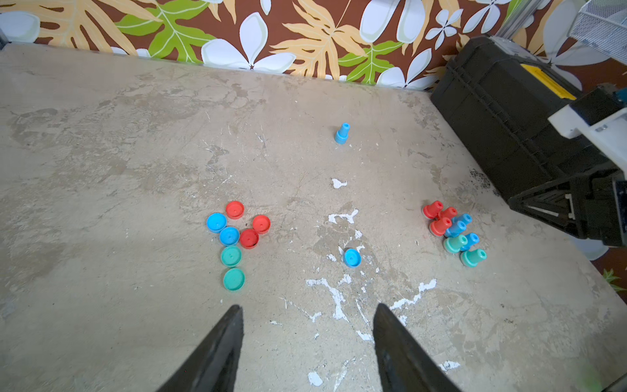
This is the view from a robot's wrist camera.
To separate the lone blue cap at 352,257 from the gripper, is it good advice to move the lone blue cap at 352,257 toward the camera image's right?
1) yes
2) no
1

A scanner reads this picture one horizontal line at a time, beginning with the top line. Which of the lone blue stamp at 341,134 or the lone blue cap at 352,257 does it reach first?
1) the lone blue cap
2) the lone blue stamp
2

